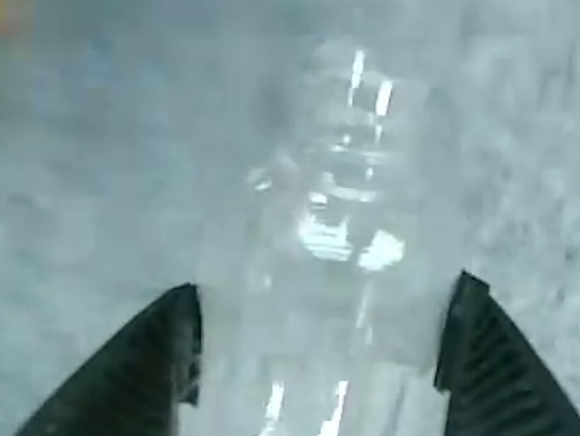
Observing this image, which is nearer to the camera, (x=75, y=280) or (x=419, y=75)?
(x=419, y=75)

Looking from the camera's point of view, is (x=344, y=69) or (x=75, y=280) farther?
(x=75, y=280)

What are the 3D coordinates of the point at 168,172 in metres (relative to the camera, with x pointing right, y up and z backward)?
(-0.031, 0.012, -0.191)

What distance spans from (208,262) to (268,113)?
4.1 cm

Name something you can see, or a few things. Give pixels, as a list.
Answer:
- clear plastic bottle [341, 220]

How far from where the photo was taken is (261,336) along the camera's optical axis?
0.193 m

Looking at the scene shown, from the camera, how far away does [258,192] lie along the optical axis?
0.190m

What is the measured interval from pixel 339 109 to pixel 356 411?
8.0cm

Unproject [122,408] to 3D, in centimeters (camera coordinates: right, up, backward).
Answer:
(-2.1, -2.4, -9.9)

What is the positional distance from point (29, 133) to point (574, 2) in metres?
0.137

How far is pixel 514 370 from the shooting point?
0.342 feet

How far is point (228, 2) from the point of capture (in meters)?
0.177

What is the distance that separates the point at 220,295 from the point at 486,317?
88 millimetres

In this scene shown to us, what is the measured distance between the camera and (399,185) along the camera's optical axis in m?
0.187

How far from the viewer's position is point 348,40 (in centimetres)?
17.9

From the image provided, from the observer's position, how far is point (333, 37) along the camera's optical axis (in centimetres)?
17.9

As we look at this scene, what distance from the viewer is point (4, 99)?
0.612ft
